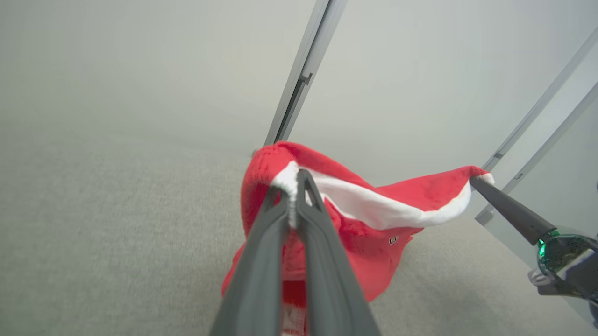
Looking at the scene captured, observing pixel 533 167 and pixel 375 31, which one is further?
pixel 533 167

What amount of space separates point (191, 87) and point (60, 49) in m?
0.266

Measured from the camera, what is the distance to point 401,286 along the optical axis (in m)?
0.271

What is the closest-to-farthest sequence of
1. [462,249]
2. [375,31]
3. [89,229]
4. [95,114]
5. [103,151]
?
[89,229] < [103,151] < [462,249] < [95,114] < [375,31]

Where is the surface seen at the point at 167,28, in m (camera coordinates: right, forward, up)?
(-0.287, 0.487, 0.292)

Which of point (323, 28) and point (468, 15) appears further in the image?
point (468, 15)

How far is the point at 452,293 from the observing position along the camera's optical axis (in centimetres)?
29.5

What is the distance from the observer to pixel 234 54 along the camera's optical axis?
555mm

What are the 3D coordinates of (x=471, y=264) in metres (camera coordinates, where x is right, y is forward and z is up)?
(0.286, 0.371, -0.171)

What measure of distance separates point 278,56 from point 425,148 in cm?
70.1

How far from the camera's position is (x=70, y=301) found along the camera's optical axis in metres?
0.147

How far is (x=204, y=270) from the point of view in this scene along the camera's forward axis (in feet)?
0.657

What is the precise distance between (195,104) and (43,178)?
410mm

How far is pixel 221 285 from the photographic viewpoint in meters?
0.195

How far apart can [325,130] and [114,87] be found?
1.885 feet

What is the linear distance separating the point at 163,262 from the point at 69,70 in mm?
555

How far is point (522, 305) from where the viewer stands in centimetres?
33.6

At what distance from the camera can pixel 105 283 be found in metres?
0.164

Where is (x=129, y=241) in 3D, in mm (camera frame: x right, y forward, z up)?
(-149, 197, -70)

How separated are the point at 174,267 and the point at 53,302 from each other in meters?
0.079

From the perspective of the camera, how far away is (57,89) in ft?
1.591

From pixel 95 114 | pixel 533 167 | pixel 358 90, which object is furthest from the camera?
pixel 533 167

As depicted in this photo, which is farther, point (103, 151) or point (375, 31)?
point (375, 31)
